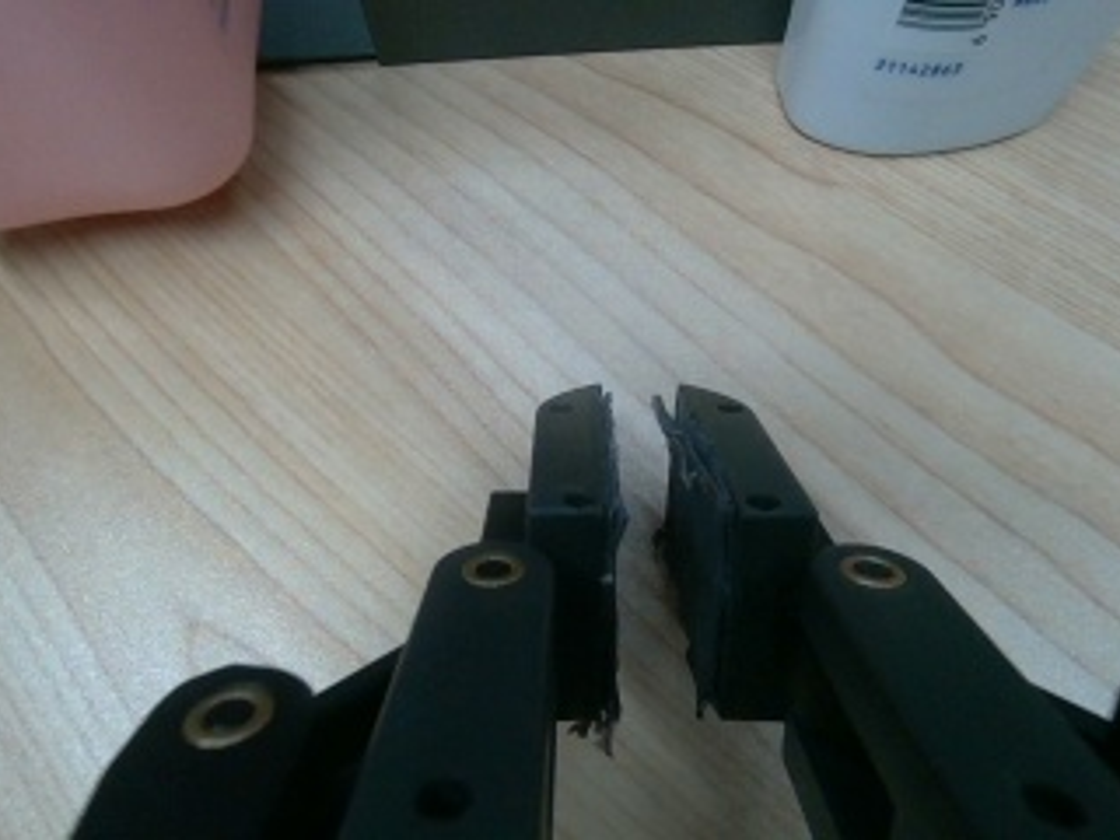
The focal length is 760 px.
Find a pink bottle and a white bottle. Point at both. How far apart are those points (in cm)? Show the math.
Pink bottle: pixel (19, 113), depth ≈ 11.3 cm
White bottle: pixel (915, 78), depth ≈ 12.7 cm
Difference across the image ≈ 14.1 cm
Depth difference = 12.7 - 11.3 = 1.4 cm
Distance = √(difference across the image² + depth difference²) = √(14.1² + 1.4²) = 14.2 cm
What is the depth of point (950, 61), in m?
0.124
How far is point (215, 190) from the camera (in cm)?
14.7
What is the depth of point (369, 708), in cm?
6.6
